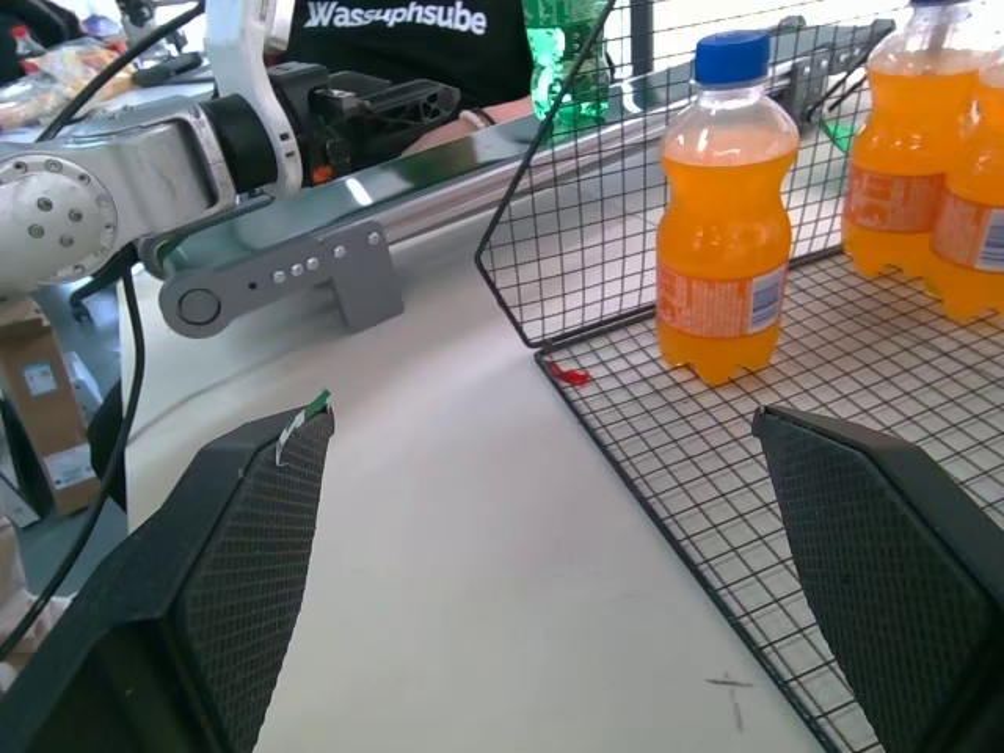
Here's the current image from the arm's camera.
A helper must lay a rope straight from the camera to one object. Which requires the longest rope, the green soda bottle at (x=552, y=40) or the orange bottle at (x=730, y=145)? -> the green soda bottle
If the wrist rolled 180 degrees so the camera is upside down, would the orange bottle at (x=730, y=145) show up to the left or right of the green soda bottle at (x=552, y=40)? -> left
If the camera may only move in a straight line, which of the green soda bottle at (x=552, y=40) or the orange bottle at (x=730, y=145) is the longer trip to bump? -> the green soda bottle
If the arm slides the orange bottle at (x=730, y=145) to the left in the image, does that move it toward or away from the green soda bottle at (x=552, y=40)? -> toward
